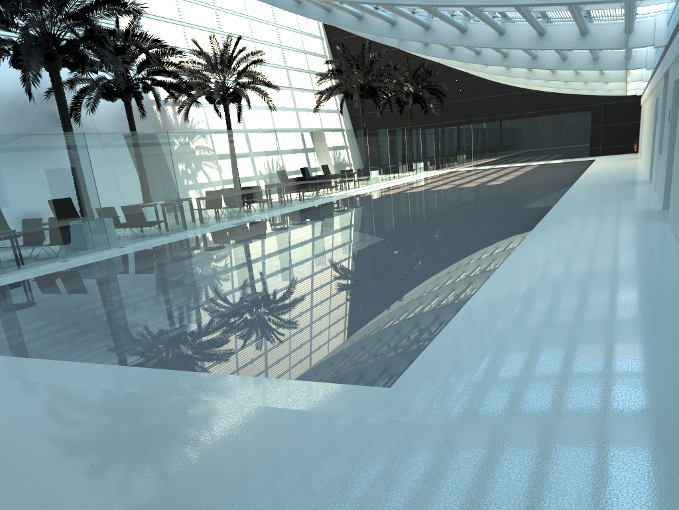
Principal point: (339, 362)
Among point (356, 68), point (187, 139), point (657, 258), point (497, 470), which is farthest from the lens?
point (356, 68)

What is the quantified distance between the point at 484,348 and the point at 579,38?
12.5 meters

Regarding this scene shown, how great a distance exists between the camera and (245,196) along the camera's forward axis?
744 inches

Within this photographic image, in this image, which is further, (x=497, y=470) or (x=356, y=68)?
(x=356, y=68)

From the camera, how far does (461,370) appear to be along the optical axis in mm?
4377

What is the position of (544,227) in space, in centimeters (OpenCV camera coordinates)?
(382, -252, 1080)

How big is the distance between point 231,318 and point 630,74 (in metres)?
24.0

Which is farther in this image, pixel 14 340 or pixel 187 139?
pixel 187 139

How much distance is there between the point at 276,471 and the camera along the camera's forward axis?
125 inches

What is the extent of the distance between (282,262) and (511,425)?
716 centimetres

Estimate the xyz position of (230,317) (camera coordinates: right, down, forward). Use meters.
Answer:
(-1.26, -0.52, 6.67)

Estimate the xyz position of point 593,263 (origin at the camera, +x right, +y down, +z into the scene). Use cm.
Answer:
(321, -125, 730)

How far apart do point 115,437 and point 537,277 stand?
5.14m

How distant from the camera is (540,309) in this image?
5.61m

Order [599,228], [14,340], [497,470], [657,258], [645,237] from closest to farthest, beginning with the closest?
[497,470], [14,340], [657,258], [645,237], [599,228]

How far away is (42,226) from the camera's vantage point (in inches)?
485

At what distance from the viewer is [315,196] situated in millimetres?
23279

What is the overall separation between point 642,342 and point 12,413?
485 cm

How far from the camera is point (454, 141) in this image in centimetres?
3790

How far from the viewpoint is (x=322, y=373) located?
4.66m

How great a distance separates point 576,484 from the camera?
2.78 m

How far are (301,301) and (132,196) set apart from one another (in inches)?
374

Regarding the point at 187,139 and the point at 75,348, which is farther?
the point at 187,139
